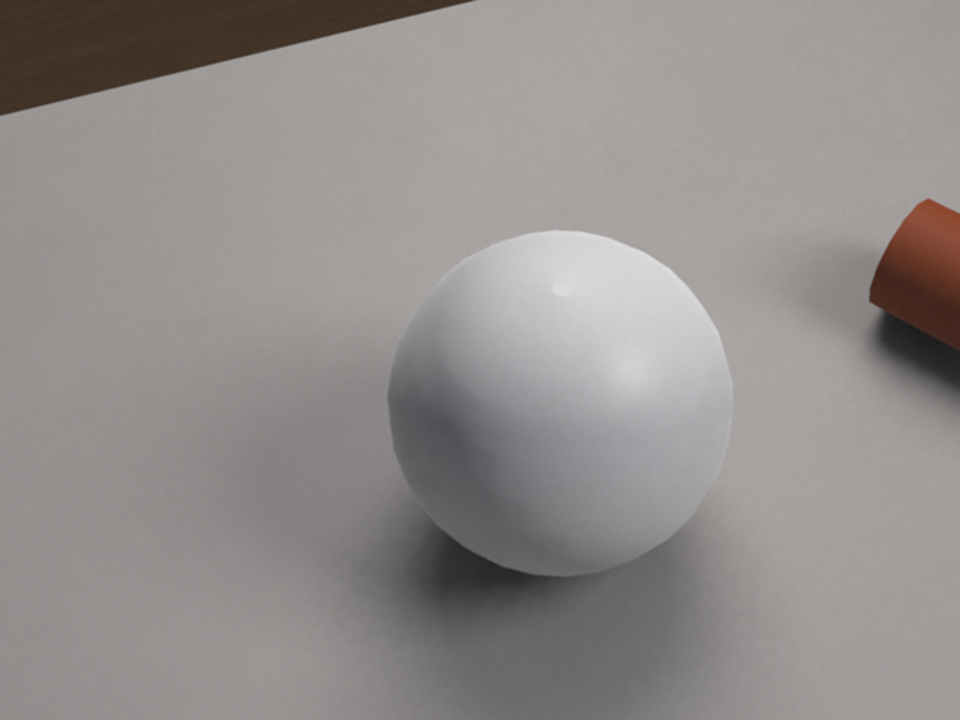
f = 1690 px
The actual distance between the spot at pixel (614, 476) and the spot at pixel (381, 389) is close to 3 in.
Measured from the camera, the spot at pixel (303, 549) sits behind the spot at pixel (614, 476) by 2 in.
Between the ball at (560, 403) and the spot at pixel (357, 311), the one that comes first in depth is the ball at (560, 403).
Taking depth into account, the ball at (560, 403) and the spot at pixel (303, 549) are 3 in apart.
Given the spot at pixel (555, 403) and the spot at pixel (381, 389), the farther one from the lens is the spot at pixel (381, 389).
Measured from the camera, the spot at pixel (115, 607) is 13 in away.
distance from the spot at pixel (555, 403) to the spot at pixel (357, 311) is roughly 4 in
